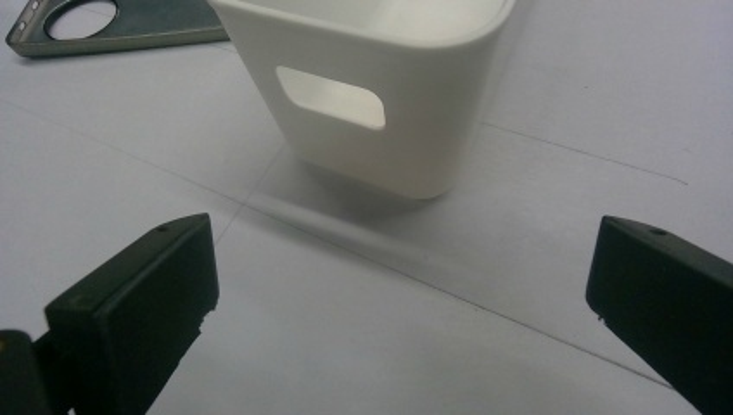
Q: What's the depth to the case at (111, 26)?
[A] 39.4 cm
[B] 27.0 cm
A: B
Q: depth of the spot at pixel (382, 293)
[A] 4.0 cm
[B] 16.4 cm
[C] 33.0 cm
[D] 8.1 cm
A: B
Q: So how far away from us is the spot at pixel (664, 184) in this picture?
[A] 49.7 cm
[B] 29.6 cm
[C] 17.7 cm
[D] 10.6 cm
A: C
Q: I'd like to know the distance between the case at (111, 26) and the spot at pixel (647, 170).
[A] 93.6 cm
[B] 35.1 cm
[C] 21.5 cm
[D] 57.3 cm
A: B
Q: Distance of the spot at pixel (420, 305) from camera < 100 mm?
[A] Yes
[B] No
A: B
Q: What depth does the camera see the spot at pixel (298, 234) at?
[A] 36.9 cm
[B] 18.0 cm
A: B
